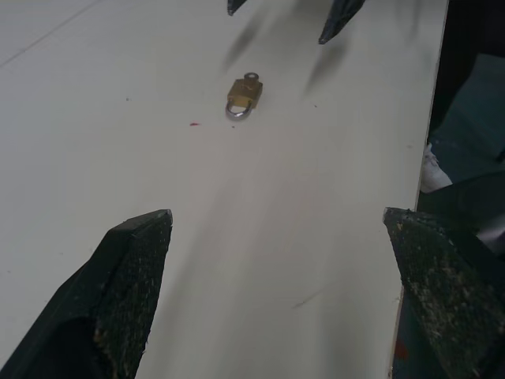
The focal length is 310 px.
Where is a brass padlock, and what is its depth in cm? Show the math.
Location: (245, 94)
Edges: (230, 89), (256, 102)
Size in pixels = sqrt((256 - 230)^2 + (102 - 89)^2) = 29 px
Actual size ≈ 2.3 cm
Distance from the camera = focal length * actual size / size in pixels = 310 * 2.3 / 29 = 24.6 cm
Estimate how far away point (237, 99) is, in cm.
23.7
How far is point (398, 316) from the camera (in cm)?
15.1
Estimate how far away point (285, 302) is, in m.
0.157
